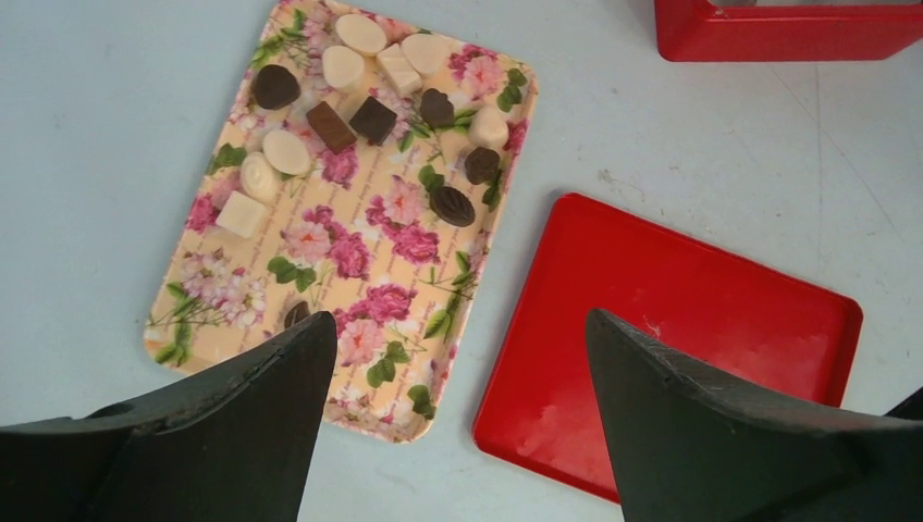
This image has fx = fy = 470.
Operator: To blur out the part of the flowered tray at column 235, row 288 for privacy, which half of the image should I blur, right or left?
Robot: left
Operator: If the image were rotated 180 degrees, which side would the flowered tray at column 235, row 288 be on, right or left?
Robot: right
